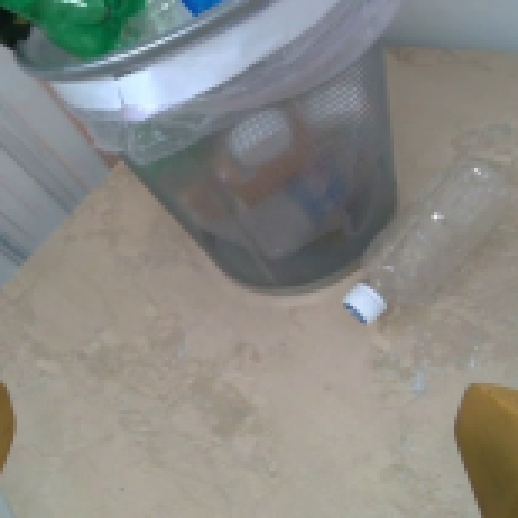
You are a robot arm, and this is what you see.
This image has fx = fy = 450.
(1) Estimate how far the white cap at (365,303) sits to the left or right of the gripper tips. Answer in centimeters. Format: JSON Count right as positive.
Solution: {"right_cm": 10.3}
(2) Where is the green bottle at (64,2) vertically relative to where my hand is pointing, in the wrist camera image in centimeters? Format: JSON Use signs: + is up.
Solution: {"up_cm": 8.1}
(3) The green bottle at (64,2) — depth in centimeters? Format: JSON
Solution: {"result_cm": 23.8}
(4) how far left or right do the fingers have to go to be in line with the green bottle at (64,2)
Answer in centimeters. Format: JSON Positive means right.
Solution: {"right_cm": -9.3}
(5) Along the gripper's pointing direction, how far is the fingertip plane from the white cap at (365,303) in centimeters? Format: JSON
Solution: {"result_cm": 22.8}
